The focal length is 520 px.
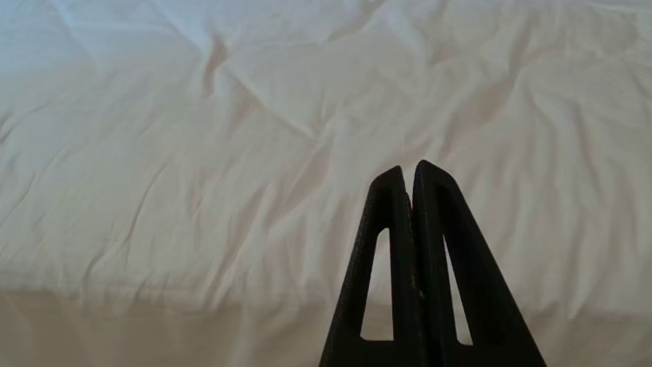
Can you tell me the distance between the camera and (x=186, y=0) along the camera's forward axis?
2.232 ft

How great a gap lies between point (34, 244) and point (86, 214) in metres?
0.043

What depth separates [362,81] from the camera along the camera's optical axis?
0.505 metres

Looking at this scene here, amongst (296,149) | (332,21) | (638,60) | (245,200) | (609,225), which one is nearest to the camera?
(609,225)

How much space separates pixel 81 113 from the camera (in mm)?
500

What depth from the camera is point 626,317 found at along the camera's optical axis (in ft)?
1.065

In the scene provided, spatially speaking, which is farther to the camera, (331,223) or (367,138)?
(367,138)

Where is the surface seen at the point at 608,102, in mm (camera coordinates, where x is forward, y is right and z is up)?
(448, 253, 72)

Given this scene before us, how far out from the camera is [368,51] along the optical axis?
549 millimetres

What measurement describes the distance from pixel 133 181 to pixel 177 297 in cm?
10.7

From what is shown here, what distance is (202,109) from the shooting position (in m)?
0.487

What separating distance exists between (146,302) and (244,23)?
364 mm

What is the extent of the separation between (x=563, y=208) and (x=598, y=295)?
66 mm

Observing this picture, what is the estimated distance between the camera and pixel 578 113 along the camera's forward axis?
0.437m

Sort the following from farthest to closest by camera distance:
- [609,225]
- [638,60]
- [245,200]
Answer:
1. [638,60]
2. [245,200]
3. [609,225]

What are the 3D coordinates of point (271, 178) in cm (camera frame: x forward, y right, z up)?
(41.4, -4.2, 0.3)

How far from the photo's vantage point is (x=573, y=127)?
42.4 centimetres

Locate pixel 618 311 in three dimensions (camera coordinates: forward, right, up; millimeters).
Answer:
(325, 194, -85)

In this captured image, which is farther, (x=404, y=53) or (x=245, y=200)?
(x=404, y=53)

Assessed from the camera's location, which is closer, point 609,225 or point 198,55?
point 609,225

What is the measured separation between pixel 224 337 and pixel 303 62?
28.7 centimetres

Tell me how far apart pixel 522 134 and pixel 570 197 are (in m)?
0.075

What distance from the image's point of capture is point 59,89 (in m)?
0.533
